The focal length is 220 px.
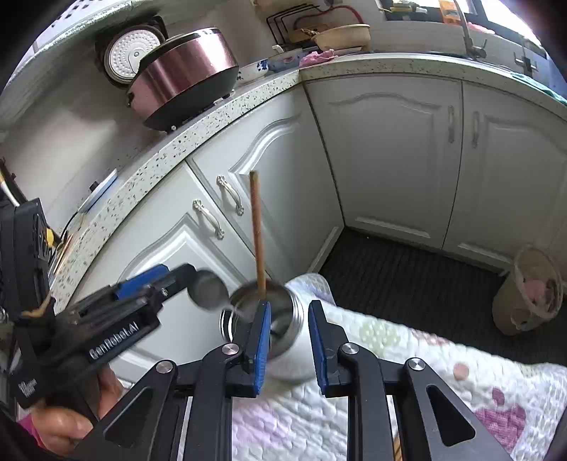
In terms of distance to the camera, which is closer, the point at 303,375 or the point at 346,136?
the point at 303,375

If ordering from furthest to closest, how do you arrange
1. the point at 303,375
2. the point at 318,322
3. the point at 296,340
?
1. the point at 303,375
2. the point at 296,340
3. the point at 318,322

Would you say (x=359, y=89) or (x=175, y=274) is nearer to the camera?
(x=175, y=274)

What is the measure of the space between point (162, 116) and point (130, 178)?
0.260 metres

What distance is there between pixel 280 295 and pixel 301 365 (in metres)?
0.080

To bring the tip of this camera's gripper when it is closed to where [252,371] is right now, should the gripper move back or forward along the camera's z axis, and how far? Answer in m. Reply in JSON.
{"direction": "back", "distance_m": 0.058}

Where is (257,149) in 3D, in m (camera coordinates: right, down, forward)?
(-0.067, -0.240, 0.470)

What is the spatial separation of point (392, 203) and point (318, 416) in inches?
28.59

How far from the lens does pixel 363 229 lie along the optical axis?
0.941 metres

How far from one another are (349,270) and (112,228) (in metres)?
0.835

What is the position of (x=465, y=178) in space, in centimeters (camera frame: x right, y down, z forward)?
(52.8, -21.4, 45.1)

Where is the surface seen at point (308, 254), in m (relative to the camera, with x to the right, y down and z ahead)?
(0.083, 0.010, 0.792)

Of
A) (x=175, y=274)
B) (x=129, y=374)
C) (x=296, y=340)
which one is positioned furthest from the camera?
(x=129, y=374)

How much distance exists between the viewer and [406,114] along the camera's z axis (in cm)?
43.0

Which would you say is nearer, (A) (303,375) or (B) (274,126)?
(A) (303,375)

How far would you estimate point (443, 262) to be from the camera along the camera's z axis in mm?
742

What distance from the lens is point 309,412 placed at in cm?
22.1

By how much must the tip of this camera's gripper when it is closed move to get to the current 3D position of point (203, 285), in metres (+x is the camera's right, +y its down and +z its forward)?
(-0.077, -0.005, 0.062)

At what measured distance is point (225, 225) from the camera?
461mm

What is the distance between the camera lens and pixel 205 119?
0.326 metres

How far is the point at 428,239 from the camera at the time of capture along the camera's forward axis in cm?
74.0

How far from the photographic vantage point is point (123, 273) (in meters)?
0.302

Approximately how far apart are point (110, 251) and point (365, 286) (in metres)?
0.832

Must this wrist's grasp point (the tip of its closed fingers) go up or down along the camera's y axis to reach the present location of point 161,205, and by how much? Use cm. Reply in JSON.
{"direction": "up", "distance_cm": 11.7}

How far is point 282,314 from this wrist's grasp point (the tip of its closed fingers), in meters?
0.064

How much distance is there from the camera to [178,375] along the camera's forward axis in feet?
0.215

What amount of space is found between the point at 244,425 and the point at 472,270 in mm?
951
